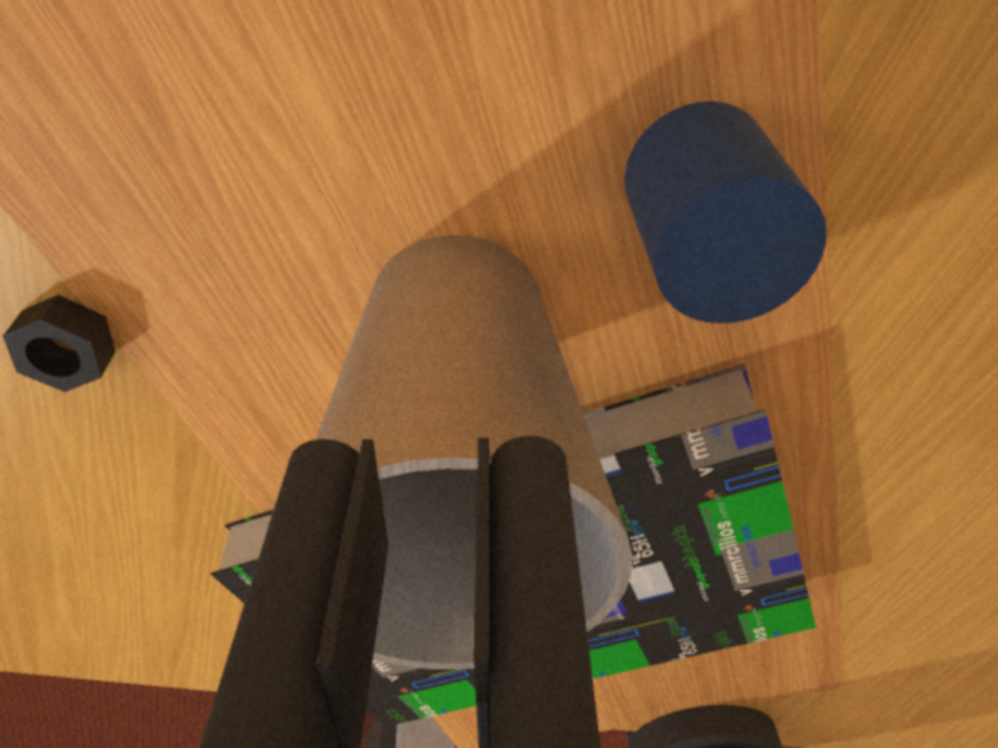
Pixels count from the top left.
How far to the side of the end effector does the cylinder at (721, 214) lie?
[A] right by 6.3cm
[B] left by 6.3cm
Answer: A
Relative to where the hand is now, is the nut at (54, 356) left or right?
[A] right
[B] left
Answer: B
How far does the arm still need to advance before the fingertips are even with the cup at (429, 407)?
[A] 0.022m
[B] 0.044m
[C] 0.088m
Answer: B
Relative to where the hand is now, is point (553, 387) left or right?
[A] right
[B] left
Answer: A
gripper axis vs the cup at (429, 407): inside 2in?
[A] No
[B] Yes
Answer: B
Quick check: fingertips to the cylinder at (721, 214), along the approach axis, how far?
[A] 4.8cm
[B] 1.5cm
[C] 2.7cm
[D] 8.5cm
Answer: D
